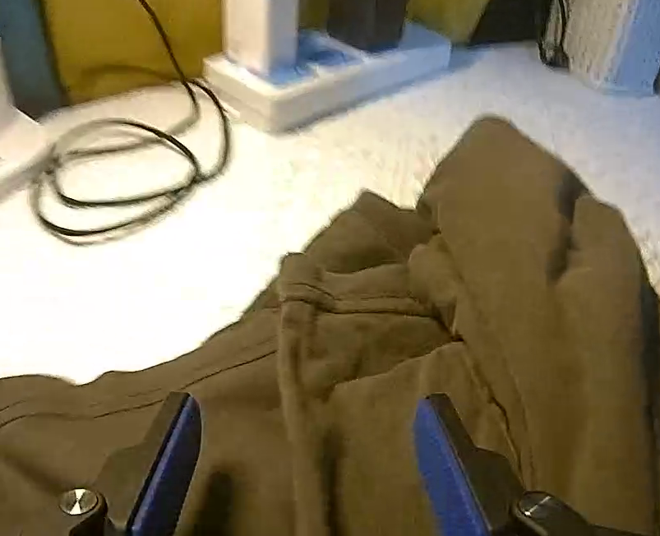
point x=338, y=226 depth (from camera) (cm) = 21.7
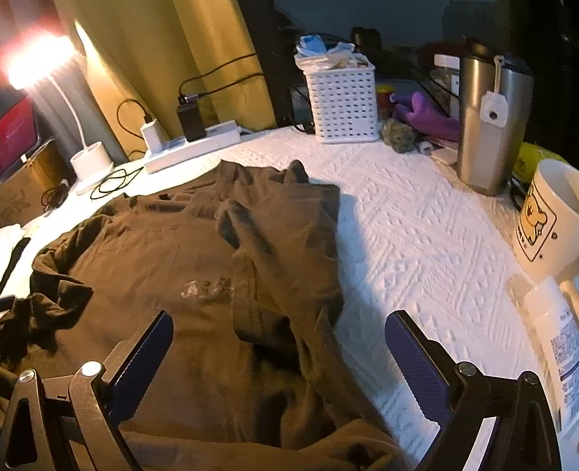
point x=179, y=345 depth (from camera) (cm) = 17.6
